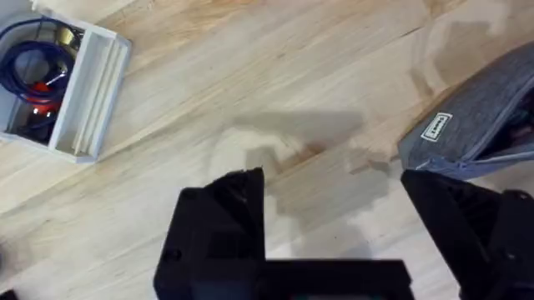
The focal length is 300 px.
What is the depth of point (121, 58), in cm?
43.0
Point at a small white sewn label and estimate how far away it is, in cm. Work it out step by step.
Location: (432, 132)
Opposite edges: (428, 139), (444, 113)
Size in pixels = sqrt((444 - 428)**2 + (139 - 113)**2) = 31 px
Physical size ~ 3.7 cm
Depth = focal length * physical size / size in pixels = 300 * 3.7 / 31 = 35.8 cm
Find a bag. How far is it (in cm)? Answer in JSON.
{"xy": [471, 138], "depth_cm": 32.1}
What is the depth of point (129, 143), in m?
0.44
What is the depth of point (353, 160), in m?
0.42
